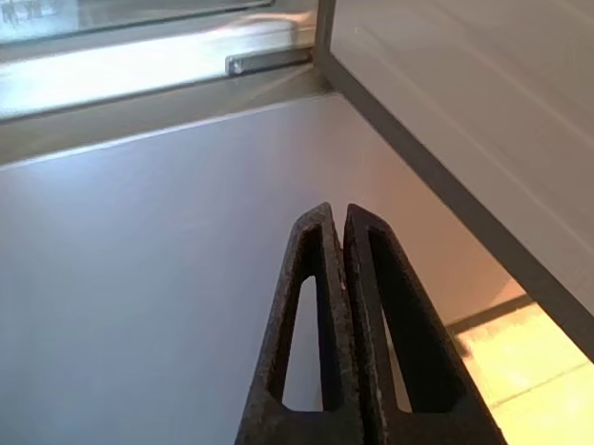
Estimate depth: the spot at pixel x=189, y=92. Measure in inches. 23.8 in
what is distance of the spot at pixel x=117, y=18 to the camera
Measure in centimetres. 57.7 cm
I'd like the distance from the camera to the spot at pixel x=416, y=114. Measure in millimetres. 506 mm
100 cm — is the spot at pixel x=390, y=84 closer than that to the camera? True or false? true
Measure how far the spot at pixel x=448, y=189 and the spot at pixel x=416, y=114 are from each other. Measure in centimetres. 6.6 cm
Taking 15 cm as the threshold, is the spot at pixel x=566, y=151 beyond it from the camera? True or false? true
